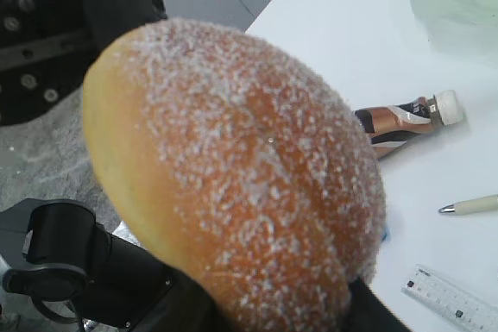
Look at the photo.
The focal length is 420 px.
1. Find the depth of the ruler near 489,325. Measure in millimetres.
Somewhere near 333 millimetres.
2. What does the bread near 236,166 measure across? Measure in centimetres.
I'd say 7.9 centimetres.
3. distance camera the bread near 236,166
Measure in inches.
It's about 3.3 inches away.
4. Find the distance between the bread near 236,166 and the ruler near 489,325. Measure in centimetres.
32.3 centimetres
